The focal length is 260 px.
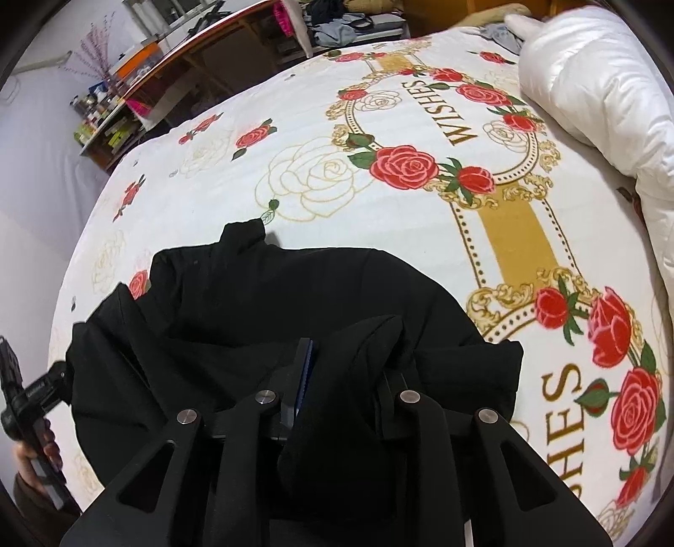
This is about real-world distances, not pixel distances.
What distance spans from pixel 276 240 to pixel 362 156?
0.181m

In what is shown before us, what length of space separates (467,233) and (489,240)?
27 millimetres

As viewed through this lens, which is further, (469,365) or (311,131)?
(311,131)

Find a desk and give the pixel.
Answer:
(202, 38)

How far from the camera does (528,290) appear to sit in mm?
218

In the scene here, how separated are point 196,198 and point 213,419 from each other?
49.4 cm

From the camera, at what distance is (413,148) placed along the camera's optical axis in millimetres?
334

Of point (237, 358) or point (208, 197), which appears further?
point (208, 197)

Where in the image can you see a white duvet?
(597, 84)

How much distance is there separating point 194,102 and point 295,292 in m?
1.666

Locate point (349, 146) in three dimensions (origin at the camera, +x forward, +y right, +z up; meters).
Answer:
(0.374, 0.024, 0.219)

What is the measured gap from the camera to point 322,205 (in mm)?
334

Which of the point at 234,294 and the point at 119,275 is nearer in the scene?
the point at 234,294

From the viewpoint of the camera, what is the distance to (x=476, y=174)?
0.287m

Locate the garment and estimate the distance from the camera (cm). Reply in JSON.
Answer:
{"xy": [244, 232], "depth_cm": 26.6}

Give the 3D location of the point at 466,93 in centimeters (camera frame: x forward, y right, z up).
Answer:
(36.6, 26.7, 38.3)

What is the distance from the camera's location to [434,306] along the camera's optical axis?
0.211 metres

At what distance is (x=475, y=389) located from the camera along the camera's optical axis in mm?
154

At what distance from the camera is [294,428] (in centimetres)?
6.4

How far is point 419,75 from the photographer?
434 millimetres
